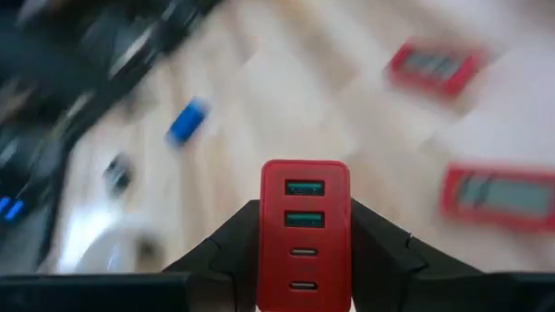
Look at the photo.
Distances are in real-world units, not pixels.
Question: Find the distance between pixel (439,304) and pixel (344,171).
Answer: ~1.7 inches

Question: How long would a straight line from the red plug block at (306,234) to pixel (371,100) be?
Answer: ~8.8 inches

Question: I want to know how far pixel (61,174) is from pixel (266,205).
Answer: ~28.3 inches

Question: Is pixel (371,100) nearer to the point the photo was taken from than pixel (266,205)? Answer yes or no.
Answer: No

Question: Calculate the distance from pixel (138,129) to pixel (521,63).
Answer: ~21.0 inches

Question: What's the range from the camera to pixel (61,174)?
Answer: ~25.0 inches

Question: Which of pixel (521,63) and pixel (344,171) is at the front, depth-wise?
Answer: Pixel (344,171)

Question: Less than 2 inches between the lens and the red plug block at (306,234)? Answer yes or no.
Answer: No

